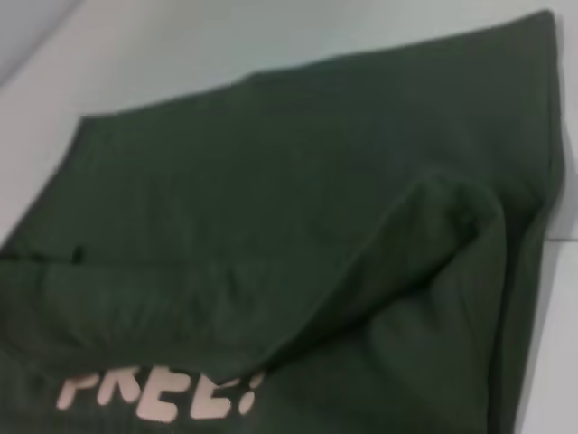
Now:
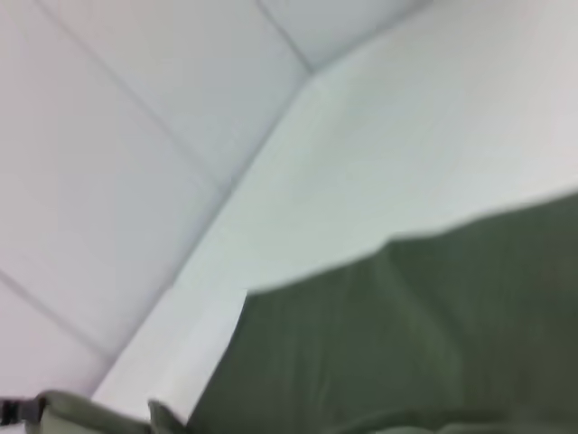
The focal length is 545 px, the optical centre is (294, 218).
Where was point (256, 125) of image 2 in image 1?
[29, 27]
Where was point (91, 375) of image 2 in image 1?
out of view
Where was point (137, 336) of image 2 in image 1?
out of view
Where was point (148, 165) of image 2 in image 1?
out of view
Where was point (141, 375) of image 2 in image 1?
out of view
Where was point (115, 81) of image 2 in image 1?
out of view
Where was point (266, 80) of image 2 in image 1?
out of view
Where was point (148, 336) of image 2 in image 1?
out of view
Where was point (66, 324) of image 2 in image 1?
out of view
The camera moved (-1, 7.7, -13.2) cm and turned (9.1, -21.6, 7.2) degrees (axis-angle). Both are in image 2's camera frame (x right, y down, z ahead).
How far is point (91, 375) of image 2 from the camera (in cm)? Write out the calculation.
Match in image 1: out of view, so can't triangulate
Estimated depth ≈ 91.6 cm
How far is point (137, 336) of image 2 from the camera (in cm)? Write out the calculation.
Match in image 1: out of view, so can't triangulate
Estimated depth ≈ 92.8 cm
